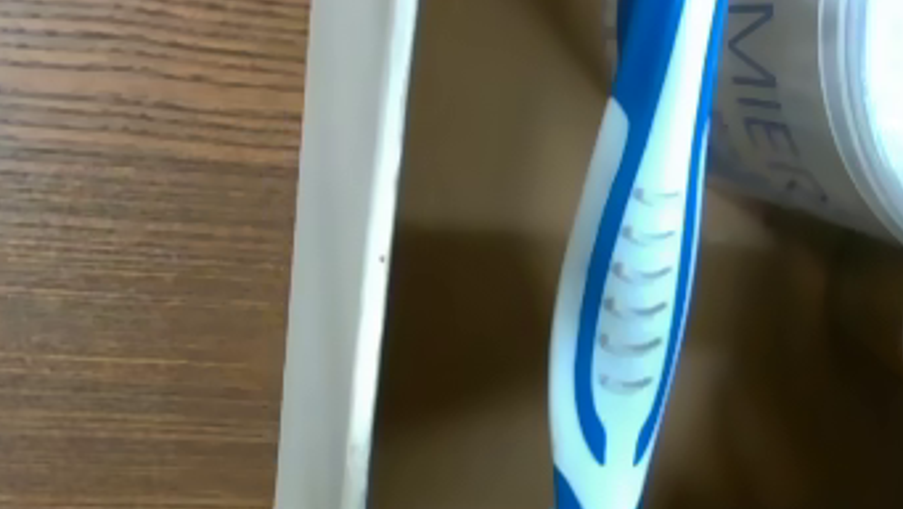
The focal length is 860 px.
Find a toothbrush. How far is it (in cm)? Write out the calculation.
Position in the image: (626, 279)
Endpoints: (565, 268), (690, 290)
Apparent span = √((690 - 565)² + (290 - 268)²) = 127 px
Actual span ≈ 1.1 cm
Distance from the camera = focal length × actual span / apparent span = 860 × 1.1 / 127 = 7.4 cm
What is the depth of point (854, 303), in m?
0.20
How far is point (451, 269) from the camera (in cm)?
19.1
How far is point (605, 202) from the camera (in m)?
0.08
